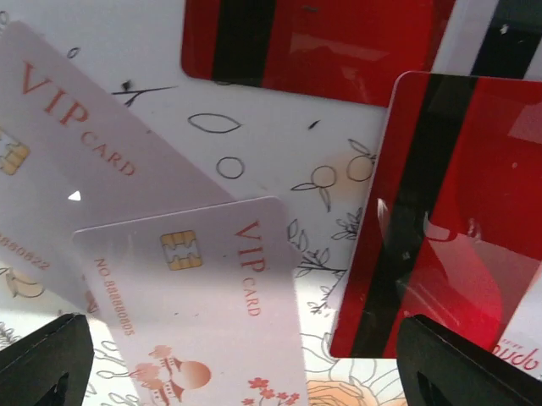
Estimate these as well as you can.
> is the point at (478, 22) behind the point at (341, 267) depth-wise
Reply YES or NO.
NO.
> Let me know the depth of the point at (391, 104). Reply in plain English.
Maybe 84 mm.
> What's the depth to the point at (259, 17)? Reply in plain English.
I'd estimate 73 mm.
